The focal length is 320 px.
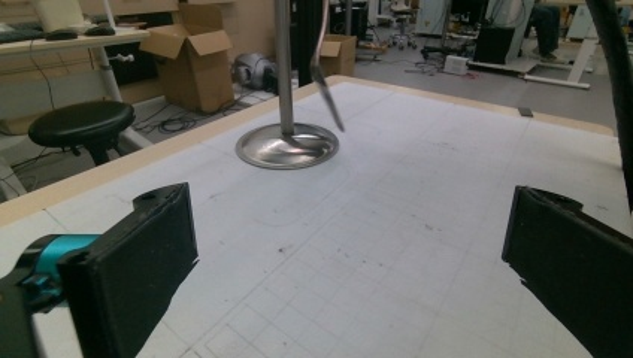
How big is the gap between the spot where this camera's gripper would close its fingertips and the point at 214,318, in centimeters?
17.3

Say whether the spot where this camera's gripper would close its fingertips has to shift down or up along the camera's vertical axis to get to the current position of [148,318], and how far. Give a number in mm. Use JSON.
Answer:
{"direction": "down", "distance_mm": 24}

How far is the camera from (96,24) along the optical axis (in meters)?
1.473

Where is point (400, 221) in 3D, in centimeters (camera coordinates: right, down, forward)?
(8.6, 4.4, 32.6)

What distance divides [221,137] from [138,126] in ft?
6.205

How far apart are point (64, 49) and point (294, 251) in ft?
4.929

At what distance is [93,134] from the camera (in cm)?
104.1

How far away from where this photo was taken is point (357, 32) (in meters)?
3.733

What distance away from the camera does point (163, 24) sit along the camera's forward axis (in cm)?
233.7

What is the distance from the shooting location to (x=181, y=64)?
2.132 m

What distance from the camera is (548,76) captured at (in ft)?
10.446

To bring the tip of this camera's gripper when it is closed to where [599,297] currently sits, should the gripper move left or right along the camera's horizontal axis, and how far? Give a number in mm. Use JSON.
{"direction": "right", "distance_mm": 43}

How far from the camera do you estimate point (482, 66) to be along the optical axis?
11.098 ft

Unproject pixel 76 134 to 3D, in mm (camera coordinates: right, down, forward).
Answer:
(-756, -137, 1017)

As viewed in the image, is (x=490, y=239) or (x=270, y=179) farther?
(x=270, y=179)

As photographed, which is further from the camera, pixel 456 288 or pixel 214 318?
pixel 456 288

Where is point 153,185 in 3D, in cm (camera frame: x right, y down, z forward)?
(-19.4, 0.9, 38.5)

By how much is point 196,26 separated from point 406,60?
100.73 inches

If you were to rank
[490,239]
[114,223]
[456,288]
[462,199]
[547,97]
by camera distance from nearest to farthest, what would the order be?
[456,288] → [490,239] → [114,223] → [462,199] → [547,97]

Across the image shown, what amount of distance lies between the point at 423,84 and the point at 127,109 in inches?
102.01

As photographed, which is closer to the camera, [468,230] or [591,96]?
[468,230]

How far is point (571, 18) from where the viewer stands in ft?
11.768

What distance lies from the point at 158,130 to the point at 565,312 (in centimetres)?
224.4

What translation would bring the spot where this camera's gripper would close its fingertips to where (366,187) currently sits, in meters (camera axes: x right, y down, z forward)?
(0.050, 0.004, 0.270)

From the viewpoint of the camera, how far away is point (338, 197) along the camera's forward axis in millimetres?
362

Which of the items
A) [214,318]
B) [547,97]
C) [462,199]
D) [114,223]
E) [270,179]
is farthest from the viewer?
[547,97]

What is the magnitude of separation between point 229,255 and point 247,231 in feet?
0.111
